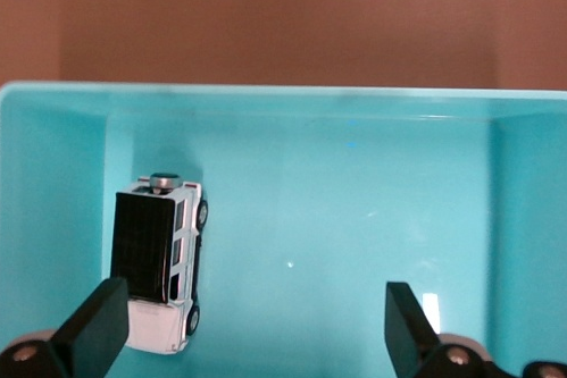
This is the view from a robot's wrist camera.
> how far is the toy at (161, 211) away from the gripper tips
Measure in centimeters. Reply in plain English.
The toy at (161, 211) sits 12.2 cm from the gripper's fingertips.
> What move in the plane perpendicular to the gripper's axis makes the tool tip face the cyan bin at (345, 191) head-on? Measure in centimeters. Reply in plain English.
In the plane at right angles to the fingers, the tool must move to align with the cyan bin by 5.0 cm right and 0.5 cm up.
> How far must you still advance to be level with the cyan bin? Measure in centimeters. Reply in plain English.
Counting only the direction the gripper points, the cyan bin is ahead of the jaw tips by 12.9 cm.
